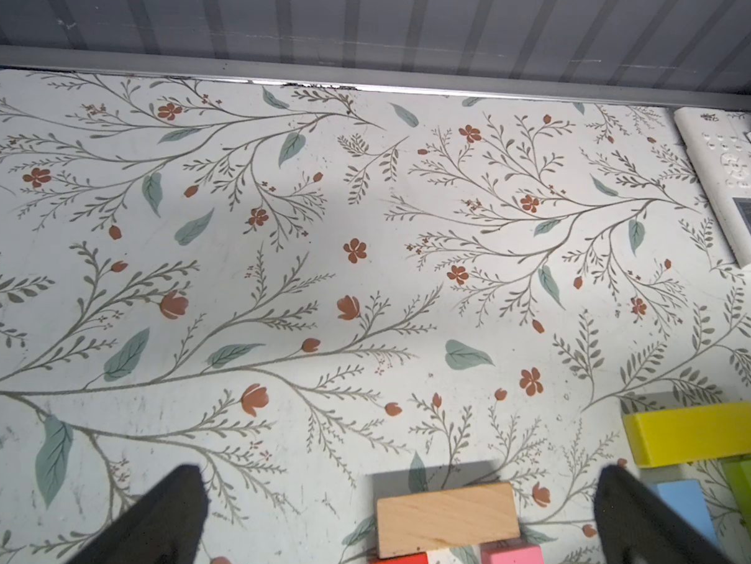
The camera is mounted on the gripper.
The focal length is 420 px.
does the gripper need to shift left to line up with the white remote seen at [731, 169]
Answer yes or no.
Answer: No.
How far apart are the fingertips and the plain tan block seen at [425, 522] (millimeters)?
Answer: 147 millimeters.
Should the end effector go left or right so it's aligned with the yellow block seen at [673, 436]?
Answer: Right.
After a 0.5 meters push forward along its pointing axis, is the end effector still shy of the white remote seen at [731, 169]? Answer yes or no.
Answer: No.
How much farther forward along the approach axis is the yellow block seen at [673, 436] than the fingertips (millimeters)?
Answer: 119 millimeters.
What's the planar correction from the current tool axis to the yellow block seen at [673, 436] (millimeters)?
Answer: Right by 171 millimeters / down by 127 millimeters.
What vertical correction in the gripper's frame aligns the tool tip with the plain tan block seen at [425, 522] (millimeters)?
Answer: Down by 128 millimeters.
